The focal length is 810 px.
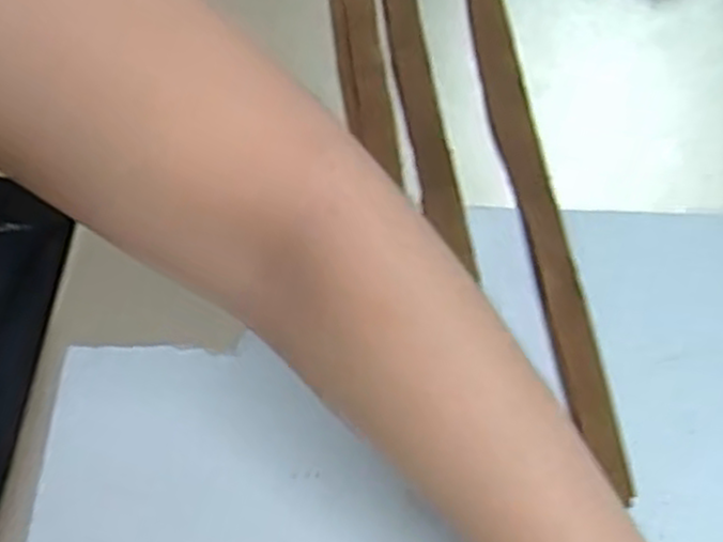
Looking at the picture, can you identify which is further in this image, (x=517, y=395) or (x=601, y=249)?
(x=601, y=249)

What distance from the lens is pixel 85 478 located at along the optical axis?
0.34m

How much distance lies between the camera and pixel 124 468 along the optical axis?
1.117 ft

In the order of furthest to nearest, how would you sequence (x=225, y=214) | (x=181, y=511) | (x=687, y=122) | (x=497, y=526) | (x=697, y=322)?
1. (x=687, y=122)
2. (x=697, y=322)
3. (x=181, y=511)
4. (x=497, y=526)
5. (x=225, y=214)

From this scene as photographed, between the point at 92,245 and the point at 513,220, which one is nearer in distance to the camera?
the point at 513,220

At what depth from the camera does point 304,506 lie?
0.33 m

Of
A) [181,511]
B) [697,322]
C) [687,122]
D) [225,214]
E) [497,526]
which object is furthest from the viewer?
[687,122]

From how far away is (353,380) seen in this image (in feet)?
0.85

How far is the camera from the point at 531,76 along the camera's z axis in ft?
1.44

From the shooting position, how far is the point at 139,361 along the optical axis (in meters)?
0.36

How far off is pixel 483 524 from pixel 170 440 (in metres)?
0.15

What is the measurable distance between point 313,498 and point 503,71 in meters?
0.25

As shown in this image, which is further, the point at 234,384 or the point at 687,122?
the point at 687,122

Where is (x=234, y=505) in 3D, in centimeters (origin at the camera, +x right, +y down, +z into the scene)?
(-5.1, 9.5, 33.4)

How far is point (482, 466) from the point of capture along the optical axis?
0.826 feet

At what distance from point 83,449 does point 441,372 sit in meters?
0.17

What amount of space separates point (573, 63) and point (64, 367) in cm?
29.9

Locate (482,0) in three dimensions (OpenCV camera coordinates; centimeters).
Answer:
(7.0, -15.4, 46.1)

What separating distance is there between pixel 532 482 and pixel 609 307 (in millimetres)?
145

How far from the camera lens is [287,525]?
0.33 m

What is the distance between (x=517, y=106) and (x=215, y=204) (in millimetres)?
242

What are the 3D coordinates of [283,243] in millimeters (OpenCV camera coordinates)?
(-22, -8, 242)

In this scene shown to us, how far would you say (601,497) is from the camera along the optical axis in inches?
10.48
